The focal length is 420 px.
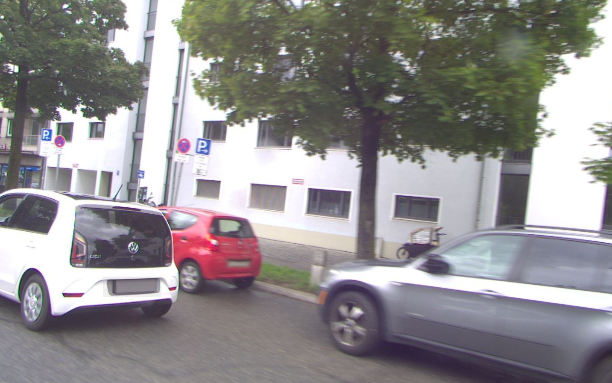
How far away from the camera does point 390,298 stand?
4.84 meters

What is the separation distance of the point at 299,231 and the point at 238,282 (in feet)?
31.7

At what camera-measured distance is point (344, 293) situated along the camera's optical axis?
18.3 ft

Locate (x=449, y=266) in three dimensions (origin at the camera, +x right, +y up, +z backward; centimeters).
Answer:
(165, -83, -471)

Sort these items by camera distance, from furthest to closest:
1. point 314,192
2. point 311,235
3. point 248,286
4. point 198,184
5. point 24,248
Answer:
1. point 198,184
2. point 314,192
3. point 311,235
4. point 248,286
5. point 24,248

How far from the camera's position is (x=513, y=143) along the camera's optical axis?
1001 centimetres

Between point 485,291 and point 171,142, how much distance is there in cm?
2233

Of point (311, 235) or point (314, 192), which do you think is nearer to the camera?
point (311, 235)

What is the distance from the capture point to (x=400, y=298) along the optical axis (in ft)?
15.7

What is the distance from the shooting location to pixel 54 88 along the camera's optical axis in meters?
18.4

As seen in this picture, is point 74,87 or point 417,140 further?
point 74,87

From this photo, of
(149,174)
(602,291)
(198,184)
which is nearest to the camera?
(602,291)

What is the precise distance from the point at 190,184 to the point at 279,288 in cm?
1485

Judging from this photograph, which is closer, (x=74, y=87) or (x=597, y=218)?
(x=597, y=218)

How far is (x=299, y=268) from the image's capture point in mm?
10737

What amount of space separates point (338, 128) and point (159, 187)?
1805cm

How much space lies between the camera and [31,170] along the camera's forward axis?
3327 centimetres

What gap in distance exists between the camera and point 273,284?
9031mm

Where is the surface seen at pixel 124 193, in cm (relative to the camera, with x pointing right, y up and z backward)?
(-1062, -15, -2552)

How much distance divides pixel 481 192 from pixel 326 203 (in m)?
6.46

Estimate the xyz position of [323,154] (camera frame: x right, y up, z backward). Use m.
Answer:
(0.46, 0.92, -10.92)

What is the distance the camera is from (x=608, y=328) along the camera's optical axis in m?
3.60

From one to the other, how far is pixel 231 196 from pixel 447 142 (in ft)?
43.3
